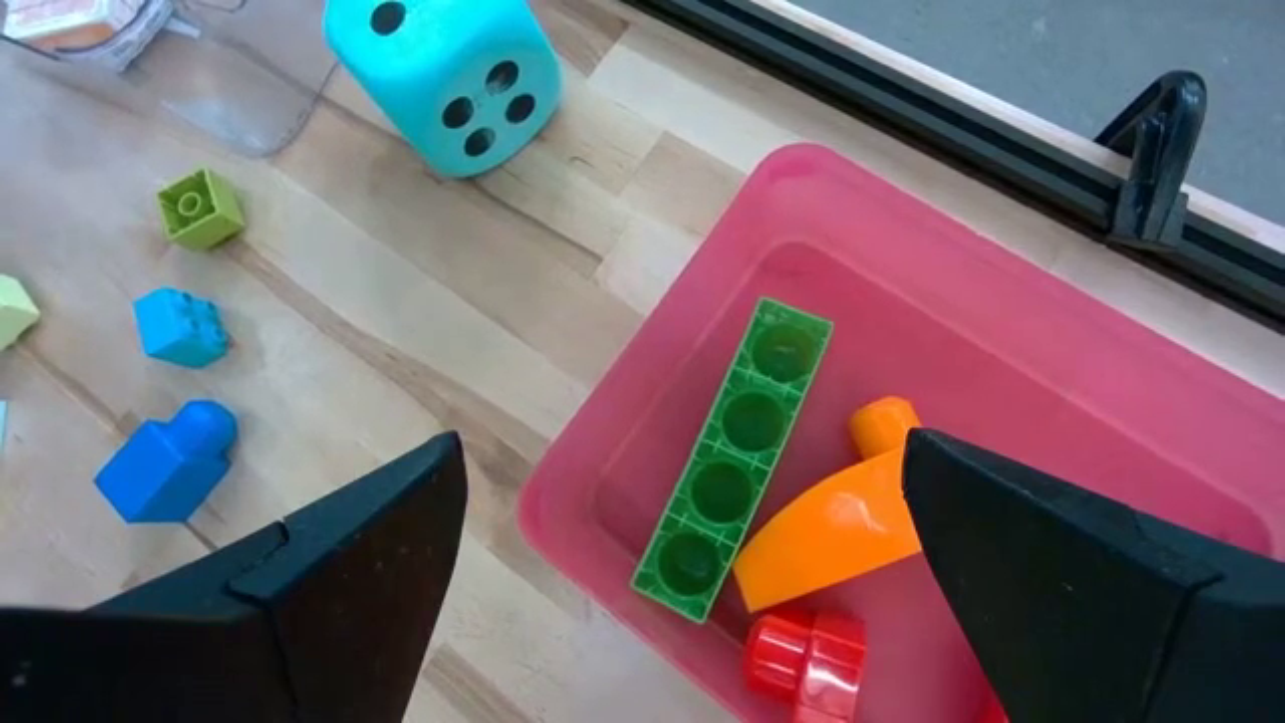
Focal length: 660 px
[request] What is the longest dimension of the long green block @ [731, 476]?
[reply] 0.126 m.
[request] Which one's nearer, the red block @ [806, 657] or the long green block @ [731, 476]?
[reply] The red block.
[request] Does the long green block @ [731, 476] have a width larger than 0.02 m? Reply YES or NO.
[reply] YES.
